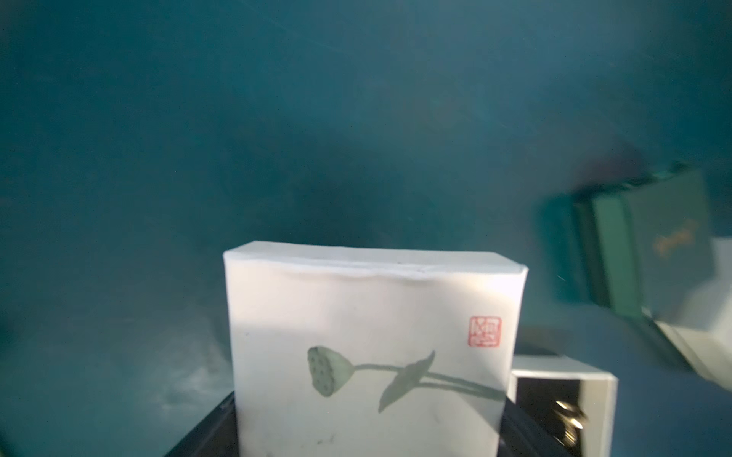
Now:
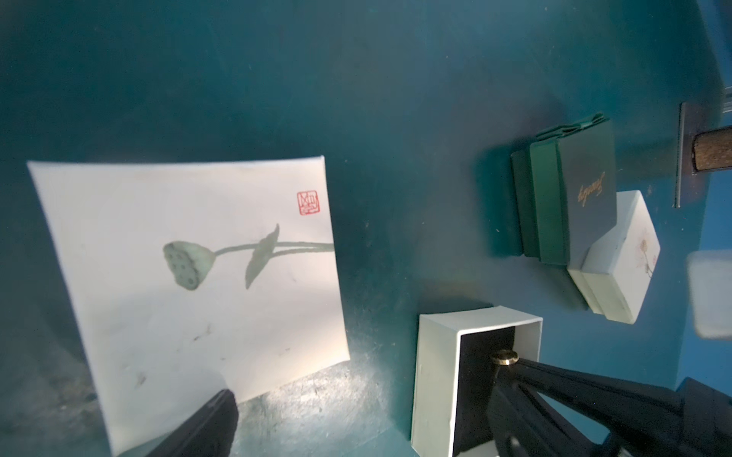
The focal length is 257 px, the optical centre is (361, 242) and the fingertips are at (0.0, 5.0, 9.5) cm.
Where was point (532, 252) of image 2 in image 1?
[604, 303]
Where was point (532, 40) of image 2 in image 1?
[597, 96]
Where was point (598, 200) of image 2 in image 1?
[685, 250]
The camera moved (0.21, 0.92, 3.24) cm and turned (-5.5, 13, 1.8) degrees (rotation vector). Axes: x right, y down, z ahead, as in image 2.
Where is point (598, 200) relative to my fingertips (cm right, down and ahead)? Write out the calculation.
Match in image 1: (685, 250)
Lens distortion: small
With the camera's turn undone = (685, 250) rotated by (5.5, -13, -1.8) degrees = (566, 219)
Disparity in x = 566 - 598 = -32 px
Pixels from centre = 566 - 361 = 205 px
Depth = (focal length · move right - pixels from centre · move ahead) / disparity = (257 · 0.21 - 205 · 3.24) / (-32) = (53.97 - 664.2) / (-32) = -610.23 / (-32) = 19.1 cm
Right of the camera = (x - centre x) · depth / focal length = (598 - 361) · 19.1 / 257 = 17.6 cm
Down from the camera = (y - centre y) · depth / focal length = (200 - 242) · 19.1 / 257 = -3.1 cm
Offset = (right, down, depth) - fingertips = (17.6, -3.1, 19.1) - (0.0, 5.0, 9.5) = (17.6, -8.1, 9.6) cm
Would closing now pinch that exact spot? no
